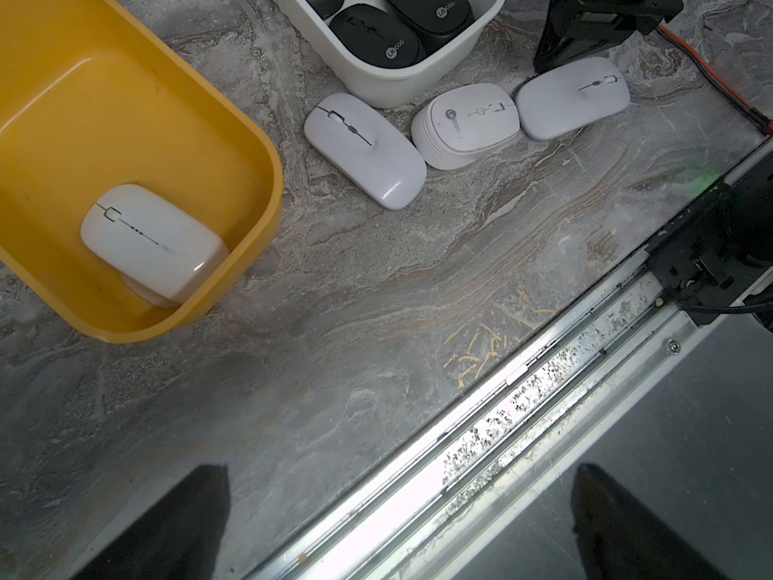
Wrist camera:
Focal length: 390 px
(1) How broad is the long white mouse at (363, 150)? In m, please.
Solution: 0.055 meters.
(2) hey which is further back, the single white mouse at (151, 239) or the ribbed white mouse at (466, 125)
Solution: The ribbed white mouse.
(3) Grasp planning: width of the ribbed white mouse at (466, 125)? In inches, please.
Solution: 2.3 inches.
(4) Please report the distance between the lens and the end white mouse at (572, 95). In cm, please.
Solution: 35.9 centimeters.
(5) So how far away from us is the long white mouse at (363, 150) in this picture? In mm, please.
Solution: 320 millimeters.
